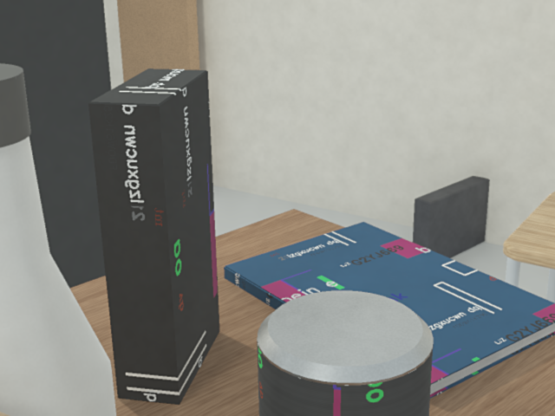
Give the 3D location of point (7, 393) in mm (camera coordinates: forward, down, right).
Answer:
(224, 50, -72)

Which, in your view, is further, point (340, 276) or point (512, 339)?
point (340, 276)

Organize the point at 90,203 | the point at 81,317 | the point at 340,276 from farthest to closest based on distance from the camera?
the point at 90,203
the point at 340,276
the point at 81,317

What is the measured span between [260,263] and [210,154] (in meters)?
0.147

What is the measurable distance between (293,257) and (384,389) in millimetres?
356

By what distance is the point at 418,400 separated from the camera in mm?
298

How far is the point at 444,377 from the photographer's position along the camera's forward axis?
18.93 inches

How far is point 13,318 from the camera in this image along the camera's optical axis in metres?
0.225

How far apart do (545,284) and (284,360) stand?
2452mm

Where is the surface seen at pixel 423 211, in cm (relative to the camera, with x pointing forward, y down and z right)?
(264.7, 1.2, 46.6)

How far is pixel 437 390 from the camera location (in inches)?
19.04

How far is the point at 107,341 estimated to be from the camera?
1.793 feet

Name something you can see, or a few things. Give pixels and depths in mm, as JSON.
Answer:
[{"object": "book", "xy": [418, 279], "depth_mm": 601}, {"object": "box", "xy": [157, 229], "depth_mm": 438}]

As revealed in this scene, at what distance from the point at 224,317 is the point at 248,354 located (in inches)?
2.05

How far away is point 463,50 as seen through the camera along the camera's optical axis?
8.983 ft

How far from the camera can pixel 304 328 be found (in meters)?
0.310

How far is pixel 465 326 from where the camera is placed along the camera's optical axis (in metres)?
0.535
